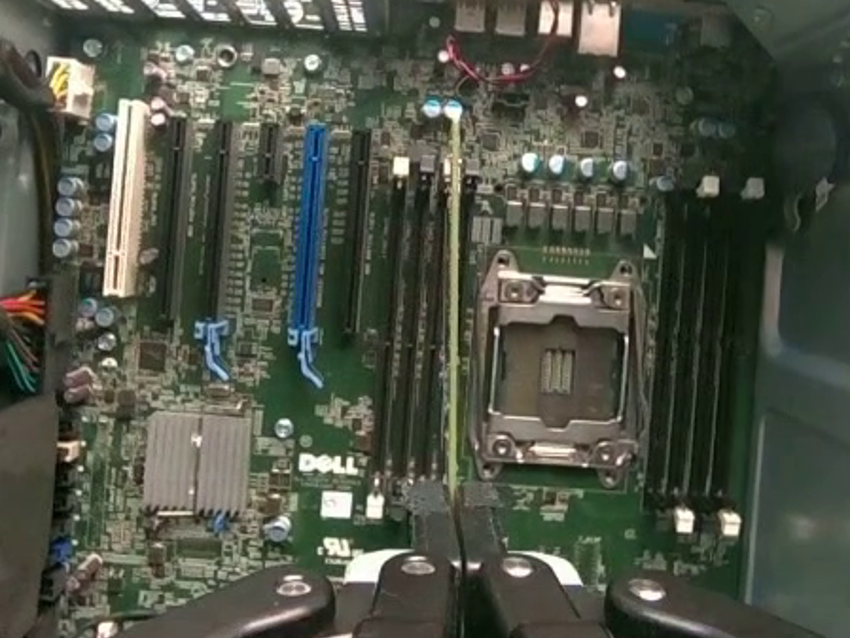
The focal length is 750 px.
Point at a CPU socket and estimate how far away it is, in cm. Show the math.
Position in the image: (557, 351)
Opposite edges: (550, 465), (562, 278)
Size in pixels = √((562 - 550)² + (465 - 278)²) = 187 px
Actual size ≈ 8.4 cm
Distance = focal length · actual size / size in pixels = 750 · 8.4 / 187 = 33.7 cm
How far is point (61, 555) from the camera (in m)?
0.328
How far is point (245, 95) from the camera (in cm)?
33.9
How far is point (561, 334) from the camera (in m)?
0.336
